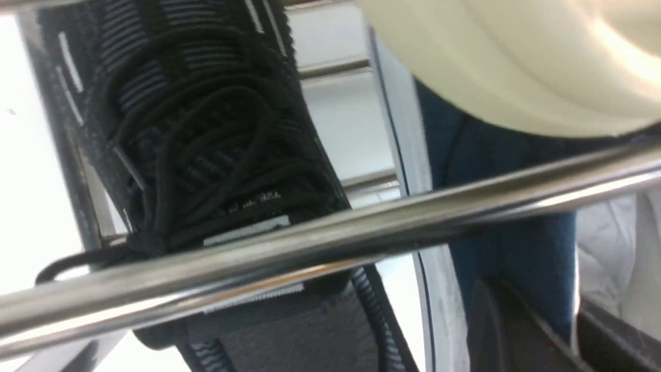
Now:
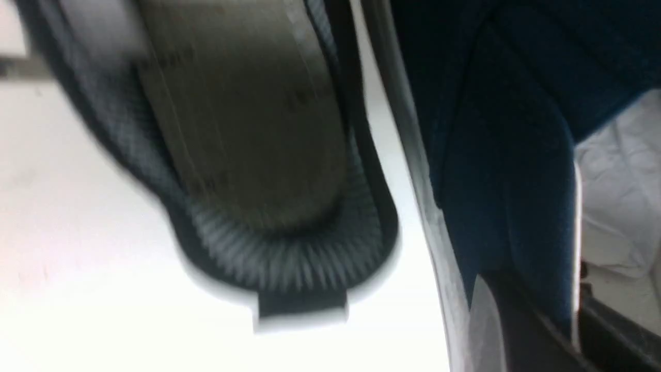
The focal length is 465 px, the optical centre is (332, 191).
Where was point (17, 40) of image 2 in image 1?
[24, 85]
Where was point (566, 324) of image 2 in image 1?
on the gripper
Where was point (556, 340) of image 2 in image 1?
on the gripper
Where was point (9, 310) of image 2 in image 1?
out of view
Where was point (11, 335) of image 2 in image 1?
out of view
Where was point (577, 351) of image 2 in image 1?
on the gripper
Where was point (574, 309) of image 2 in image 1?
on the gripper
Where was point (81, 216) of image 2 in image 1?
[67, 242]
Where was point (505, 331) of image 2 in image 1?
on the gripper
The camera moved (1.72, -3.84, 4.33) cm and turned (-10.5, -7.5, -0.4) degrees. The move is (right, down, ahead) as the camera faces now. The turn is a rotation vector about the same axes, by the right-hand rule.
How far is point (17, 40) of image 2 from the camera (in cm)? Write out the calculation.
Match in image 1: (24, 85)
Lens distortion: small
With the camera's turn undone = (24, 85) rotated by (10.5, 7.5, 0.4) degrees = (91, 0)
Parallax in x = 91 - 17 = 74 px
Pixels from centre = 91 - 332 = -241 px
Depth = (focal length × move right - pixels from centre × move ahead) / parallax = (465 × 1.72 - (-241) × 4.33) / 74 = (799.8 - (-1043.53)) / 74 = 1843.33 / 74 = 24.9 cm
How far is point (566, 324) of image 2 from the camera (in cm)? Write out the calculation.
Match in image 1: it moves with the camera, so can't triangulate
Depth ≈ 9.4 cm
